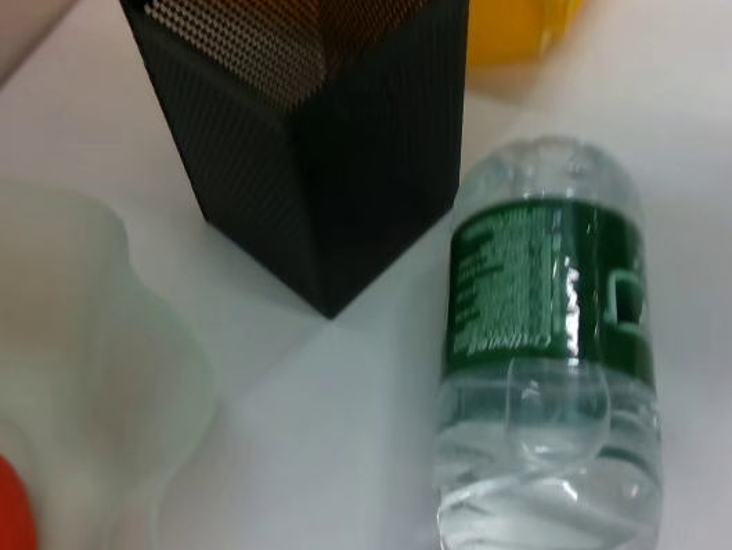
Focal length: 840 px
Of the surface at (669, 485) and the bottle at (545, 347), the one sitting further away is the surface at (669, 485).
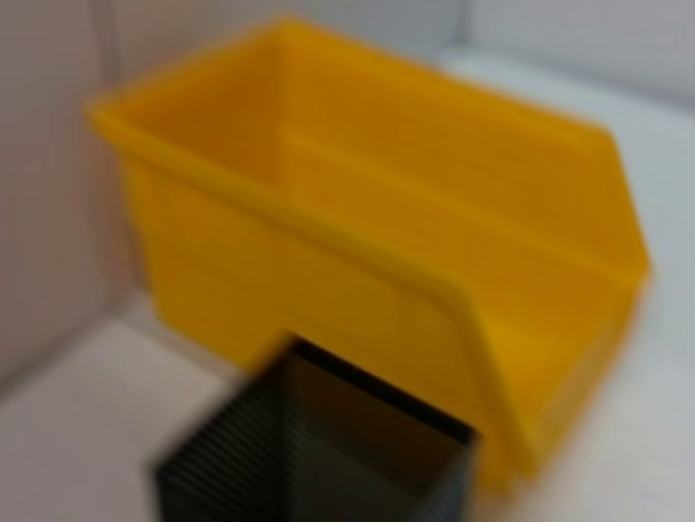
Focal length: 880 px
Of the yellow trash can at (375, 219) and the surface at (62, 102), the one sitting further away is the yellow trash can at (375, 219).
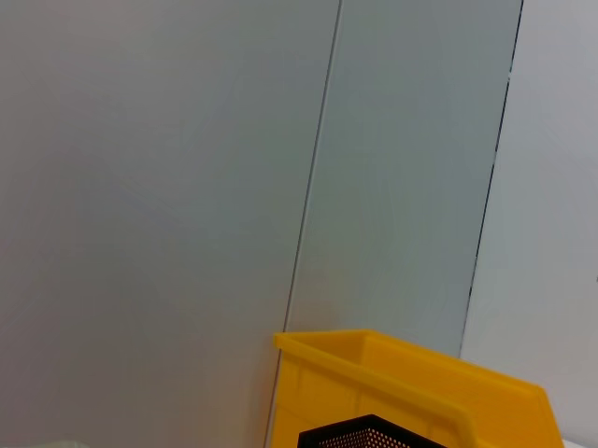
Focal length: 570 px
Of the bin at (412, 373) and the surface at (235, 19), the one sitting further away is the bin at (412, 373).
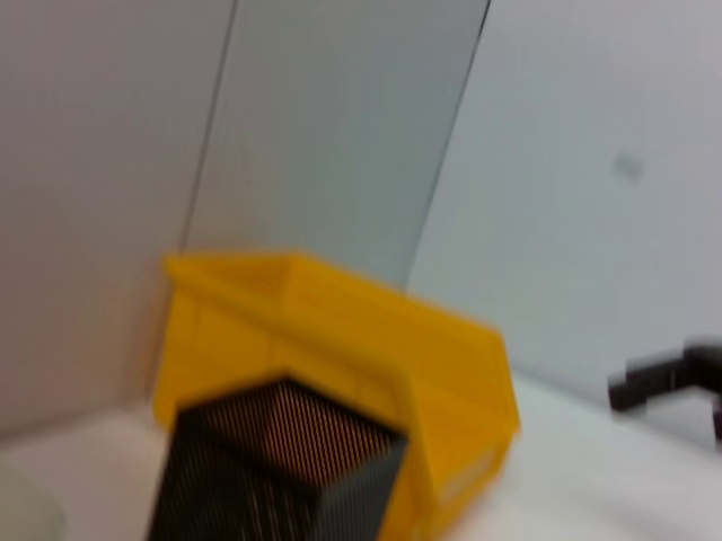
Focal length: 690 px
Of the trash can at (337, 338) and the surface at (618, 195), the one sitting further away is the surface at (618, 195).
